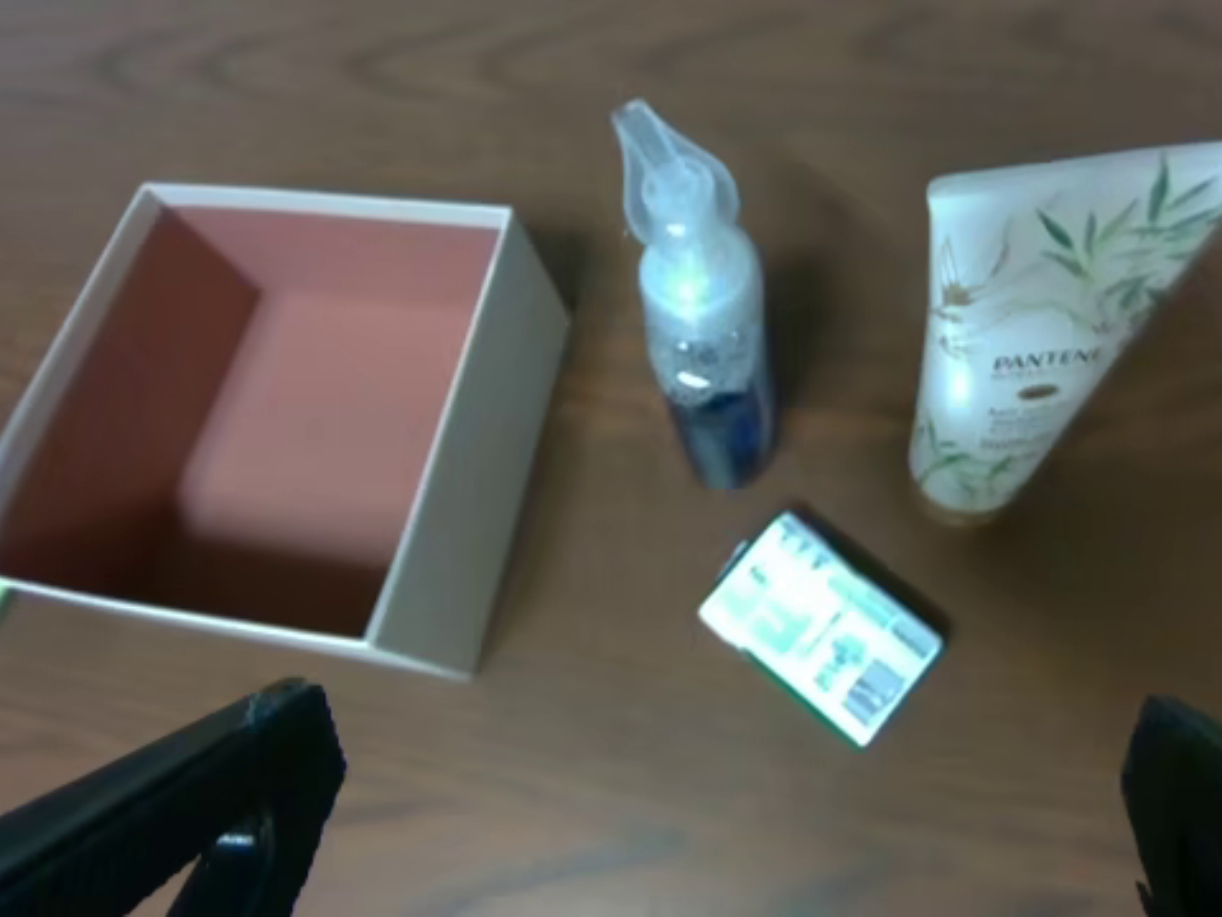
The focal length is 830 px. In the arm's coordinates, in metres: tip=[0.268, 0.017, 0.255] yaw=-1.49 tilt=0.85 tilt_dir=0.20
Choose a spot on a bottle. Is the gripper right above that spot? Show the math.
Bottle: pixel (701, 263)
Going straight down, the gripper lands at: (807, 804)
Error right in the image ≈ -0.024 m
Error up in the image ≈ 0.163 m
Image right, in the arm's axes = (cos(yaw), sin(yaw)) = (cos(-1.49), sin(-1.49)) = (0.081, -0.997)
Image up, in the arm's axes = (-sin(yaw), cos(yaw)) = (0.997, 0.081)
Move = error right · image right + error up · image up = -0.024 · (0.081, -0.997) + 0.163 · (0.997, 0.081) = (0.161, 0.037) m
New position = tip + move = (0.268, 0.017) + (0.161, 0.037) = (0.429, 0.054) m
Length of the move = √(0.161² + 0.037²) = 0.165 m
Lined up (within 0.02 m)? 0.165 ≥ 0.02, so no
